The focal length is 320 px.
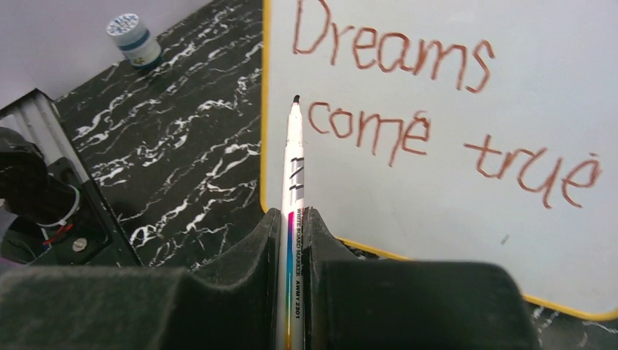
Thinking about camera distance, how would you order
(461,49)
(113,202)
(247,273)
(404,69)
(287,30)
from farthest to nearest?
(113,202) → (287,30) → (404,69) → (461,49) → (247,273)

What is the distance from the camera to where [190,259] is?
38.9cm

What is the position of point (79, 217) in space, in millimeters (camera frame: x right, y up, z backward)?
(-325, -55, -440)

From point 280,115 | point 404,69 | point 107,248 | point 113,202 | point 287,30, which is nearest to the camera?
point 404,69

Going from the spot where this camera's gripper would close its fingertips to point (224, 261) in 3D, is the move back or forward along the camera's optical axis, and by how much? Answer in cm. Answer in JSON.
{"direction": "back", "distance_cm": 6.4}

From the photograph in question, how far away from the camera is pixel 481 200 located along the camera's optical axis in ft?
0.891

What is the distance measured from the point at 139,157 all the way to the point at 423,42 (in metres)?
0.432

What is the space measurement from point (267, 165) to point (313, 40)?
0.134m

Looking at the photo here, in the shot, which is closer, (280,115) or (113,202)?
(280,115)

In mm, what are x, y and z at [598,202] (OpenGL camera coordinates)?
(220, -18, -238)

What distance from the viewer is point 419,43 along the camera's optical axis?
243 millimetres

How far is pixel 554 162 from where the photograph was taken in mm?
239

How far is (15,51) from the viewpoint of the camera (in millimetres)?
546

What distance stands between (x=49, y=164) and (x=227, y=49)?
0.355m

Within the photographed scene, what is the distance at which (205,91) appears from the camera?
1.744 feet

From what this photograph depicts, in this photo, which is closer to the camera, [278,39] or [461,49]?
[461,49]

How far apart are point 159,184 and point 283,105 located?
25.3 cm

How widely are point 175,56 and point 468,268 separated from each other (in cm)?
66.3

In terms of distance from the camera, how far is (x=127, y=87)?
1.873ft

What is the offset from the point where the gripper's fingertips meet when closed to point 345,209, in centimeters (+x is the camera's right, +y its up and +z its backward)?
(4.4, -1.4, -17.7)

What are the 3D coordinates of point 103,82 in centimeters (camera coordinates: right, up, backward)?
(-38.9, 18.0, -58.8)

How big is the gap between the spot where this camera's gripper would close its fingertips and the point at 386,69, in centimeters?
17.0

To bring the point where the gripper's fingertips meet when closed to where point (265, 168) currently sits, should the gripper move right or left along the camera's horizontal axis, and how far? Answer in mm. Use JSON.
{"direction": "left", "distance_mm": 40}

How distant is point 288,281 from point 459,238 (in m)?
0.231

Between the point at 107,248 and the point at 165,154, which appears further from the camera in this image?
the point at 165,154

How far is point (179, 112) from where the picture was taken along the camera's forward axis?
1.698 feet

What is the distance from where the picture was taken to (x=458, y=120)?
0.254m
